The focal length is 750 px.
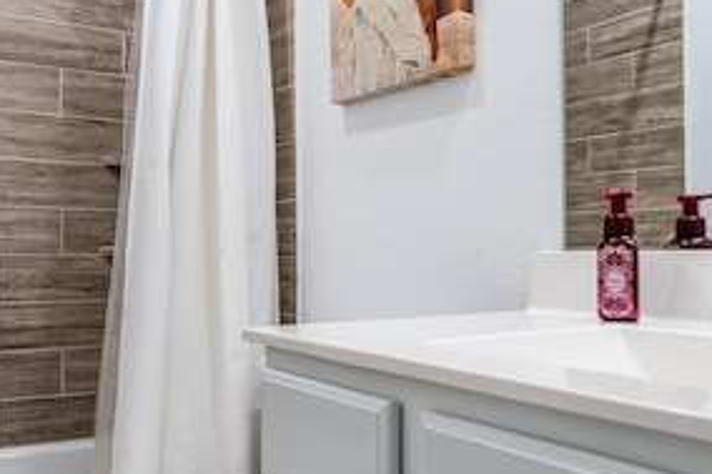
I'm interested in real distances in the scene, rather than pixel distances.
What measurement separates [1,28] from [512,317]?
177cm

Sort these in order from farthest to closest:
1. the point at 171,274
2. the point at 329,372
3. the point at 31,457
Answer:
1. the point at 31,457
2. the point at 171,274
3. the point at 329,372

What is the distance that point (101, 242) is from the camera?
2311 millimetres

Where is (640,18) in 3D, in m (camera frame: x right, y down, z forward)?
(0.42, -0.32, 1.15)

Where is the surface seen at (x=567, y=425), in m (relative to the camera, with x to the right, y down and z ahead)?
(0.16, 0.14, 0.58)

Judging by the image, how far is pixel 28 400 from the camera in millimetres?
2167

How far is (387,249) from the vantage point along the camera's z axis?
1.56 meters

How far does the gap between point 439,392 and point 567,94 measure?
69cm

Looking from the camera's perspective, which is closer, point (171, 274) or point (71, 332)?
point (171, 274)

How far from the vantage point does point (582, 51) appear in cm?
120

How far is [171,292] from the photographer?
168 cm

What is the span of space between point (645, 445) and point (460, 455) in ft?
0.56

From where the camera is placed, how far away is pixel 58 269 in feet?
7.33

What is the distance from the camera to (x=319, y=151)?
1.77m

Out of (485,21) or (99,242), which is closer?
(485,21)

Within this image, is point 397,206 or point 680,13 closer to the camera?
point 680,13

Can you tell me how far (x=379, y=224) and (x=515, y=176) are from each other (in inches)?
14.8

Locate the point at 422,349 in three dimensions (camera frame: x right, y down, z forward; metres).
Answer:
(0.07, 0.12, 0.77)

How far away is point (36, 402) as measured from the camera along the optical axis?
218 cm

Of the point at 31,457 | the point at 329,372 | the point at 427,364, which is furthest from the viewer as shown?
the point at 31,457

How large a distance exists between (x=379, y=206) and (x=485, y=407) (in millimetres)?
965

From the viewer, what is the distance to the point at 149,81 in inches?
67.2

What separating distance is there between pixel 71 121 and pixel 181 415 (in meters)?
1.10
